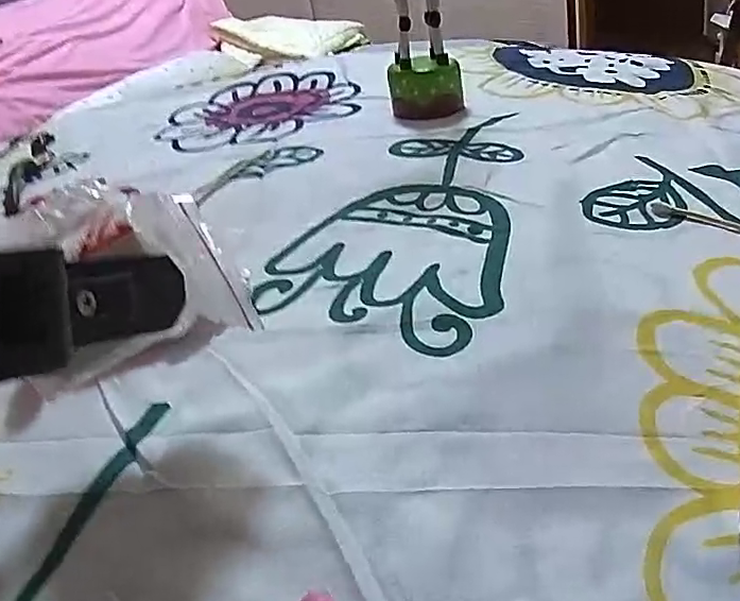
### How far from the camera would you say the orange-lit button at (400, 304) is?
not in view

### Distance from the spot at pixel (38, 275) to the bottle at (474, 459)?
bottle not visible

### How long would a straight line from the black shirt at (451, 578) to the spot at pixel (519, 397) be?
not in the image

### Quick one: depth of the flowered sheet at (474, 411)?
~0.180 meters

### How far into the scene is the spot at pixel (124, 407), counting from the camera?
~0.202 meters

